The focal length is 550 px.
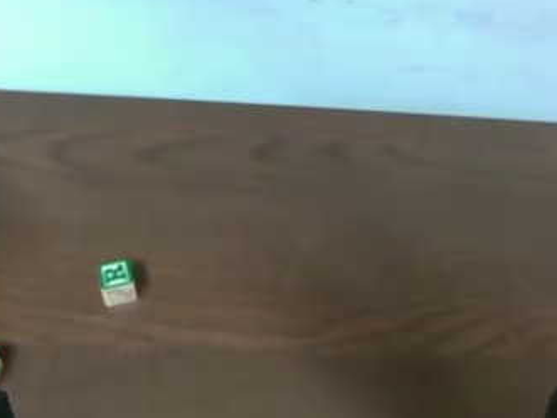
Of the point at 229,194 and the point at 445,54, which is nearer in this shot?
the point at 229,194

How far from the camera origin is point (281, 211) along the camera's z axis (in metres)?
0.612

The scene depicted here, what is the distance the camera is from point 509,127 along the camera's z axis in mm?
750

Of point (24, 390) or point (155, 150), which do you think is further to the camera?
point (155, 150)

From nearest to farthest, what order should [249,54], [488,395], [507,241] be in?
[488,395], [507,241], [249,54]

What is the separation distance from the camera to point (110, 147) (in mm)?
649

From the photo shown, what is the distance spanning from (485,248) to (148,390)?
388mm

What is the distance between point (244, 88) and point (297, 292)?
311mm

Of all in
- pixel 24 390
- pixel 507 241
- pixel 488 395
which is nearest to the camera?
pixel 24 390

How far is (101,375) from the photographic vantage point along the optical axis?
47.1 cm

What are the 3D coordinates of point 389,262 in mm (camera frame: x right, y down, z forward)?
(118, 57, 582)

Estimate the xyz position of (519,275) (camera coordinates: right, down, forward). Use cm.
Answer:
(26.0, 7.2, 58.9)

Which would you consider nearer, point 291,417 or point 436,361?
point 291,417

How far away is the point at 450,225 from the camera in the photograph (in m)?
0.625

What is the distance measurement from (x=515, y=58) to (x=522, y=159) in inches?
5.10

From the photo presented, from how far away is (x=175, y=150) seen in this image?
65.6cm

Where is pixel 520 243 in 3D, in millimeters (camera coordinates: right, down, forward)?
(275, 40, 619)

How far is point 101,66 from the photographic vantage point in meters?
0.705

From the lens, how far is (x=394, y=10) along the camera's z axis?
2.167 feet

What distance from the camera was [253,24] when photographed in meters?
0.668

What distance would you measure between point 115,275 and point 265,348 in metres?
0.154

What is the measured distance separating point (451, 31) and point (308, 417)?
19.23 inches

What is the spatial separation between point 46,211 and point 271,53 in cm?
33.2
